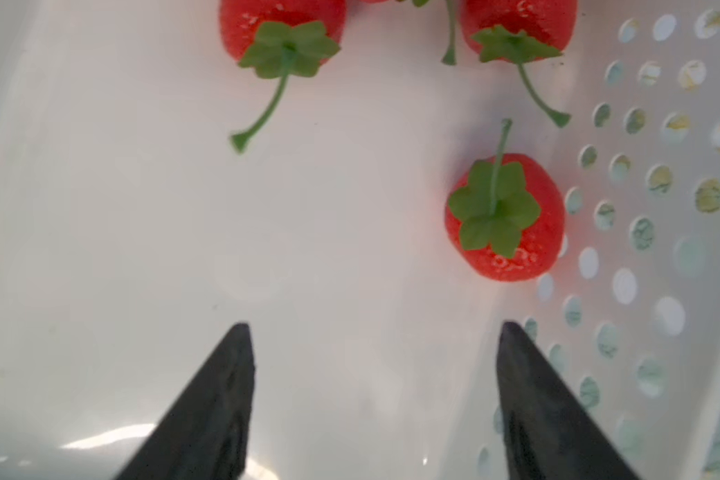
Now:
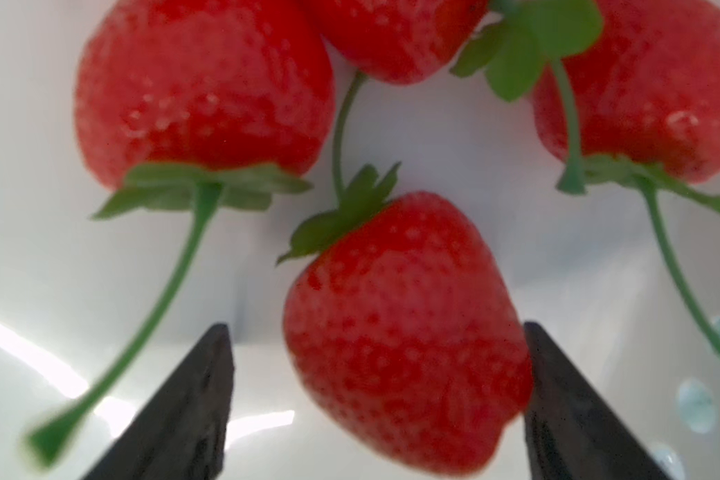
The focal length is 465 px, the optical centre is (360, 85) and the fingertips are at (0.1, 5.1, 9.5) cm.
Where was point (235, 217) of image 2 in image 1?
[298, 81]
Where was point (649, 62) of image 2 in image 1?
out of view
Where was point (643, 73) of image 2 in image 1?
out of view
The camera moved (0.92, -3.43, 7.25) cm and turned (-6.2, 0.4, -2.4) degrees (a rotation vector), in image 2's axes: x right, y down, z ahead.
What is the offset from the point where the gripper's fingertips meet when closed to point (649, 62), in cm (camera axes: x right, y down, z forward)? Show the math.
Match in image 1: out of view, so can't triangulate
Depth by eye ~ 7.5 cm
Right of the camera = (x - centre x) * depth / focal length = (649 - 360) * 7.5 / 465 = 4.7 cm
Down from the camera = (y - centre y) * depth / focal length = (62 - 85) * 7.5 / 465 = -0.4 cm
From the fingertips = (right, down, depth) - fingertips = (4.7, -0.4, 7.5) - (0.1, 5.1, 9.5) = (4.6, -5.5, -2.0) cm
Between the fingers? no
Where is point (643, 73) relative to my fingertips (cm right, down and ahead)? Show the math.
Match in image 1: out of view, so can't triangulate
Depth by eye ~ 7.5 cm
Right of the camera = (x - centre x) * depth / focal length = (643 - 360) * 7.5 / 465 = 4.6 cm
Down from the camera = (y - centre y) * depth / focal length = (73 - 85) * 7.5 / 465 = -0.2 cm
From the fingertips = (right, down, depth) - fingertips = (4.6, -0.2, 7.5) - (0.1, 5.1, 9.5) = (4.5, -5.3, -2.0) cm
Between the fingers? no
